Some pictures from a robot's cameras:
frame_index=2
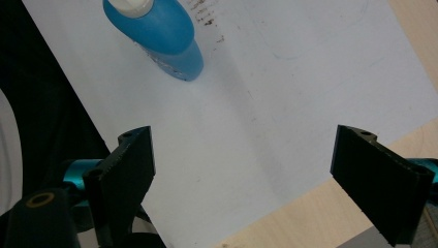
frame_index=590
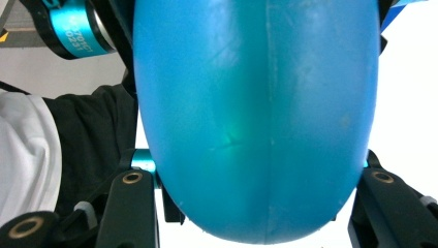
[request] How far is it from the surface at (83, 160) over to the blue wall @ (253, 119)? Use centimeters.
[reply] 35.9
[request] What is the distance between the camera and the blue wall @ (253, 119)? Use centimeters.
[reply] 4.9
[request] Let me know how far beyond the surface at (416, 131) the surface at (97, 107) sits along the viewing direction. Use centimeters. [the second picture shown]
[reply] 6.3
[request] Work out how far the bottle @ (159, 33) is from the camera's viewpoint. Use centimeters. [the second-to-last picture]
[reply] 19.6
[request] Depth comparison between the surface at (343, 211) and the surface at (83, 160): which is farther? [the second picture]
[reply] surface at (83, 160)
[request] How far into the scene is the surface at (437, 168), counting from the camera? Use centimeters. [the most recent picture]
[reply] 29.6
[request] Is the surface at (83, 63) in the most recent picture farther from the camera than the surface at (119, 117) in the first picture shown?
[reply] yep
